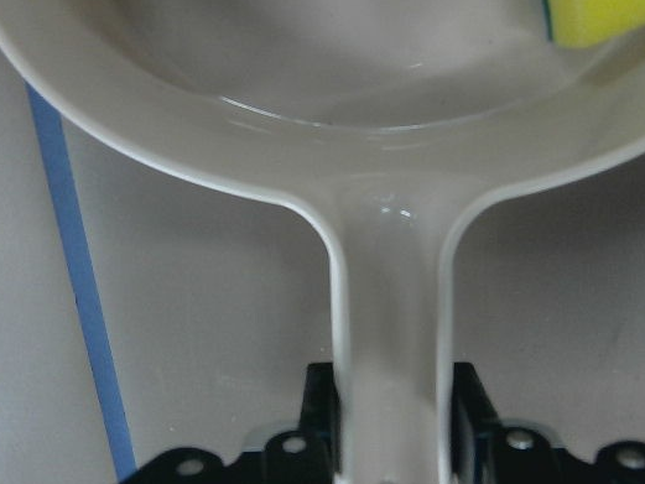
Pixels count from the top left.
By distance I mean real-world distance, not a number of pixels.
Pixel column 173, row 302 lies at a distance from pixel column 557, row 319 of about 15 centimeters.
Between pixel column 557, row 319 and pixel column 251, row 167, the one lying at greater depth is pixel column 557, row 319.
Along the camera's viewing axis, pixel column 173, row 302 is 23 centimeters out.
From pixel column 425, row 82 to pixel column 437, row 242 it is 7 centimeters.
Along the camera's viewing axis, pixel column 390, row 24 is 19 centimeters out.
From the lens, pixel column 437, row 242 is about 14 centimeters away.
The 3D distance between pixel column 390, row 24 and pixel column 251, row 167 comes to 7 centimeters.
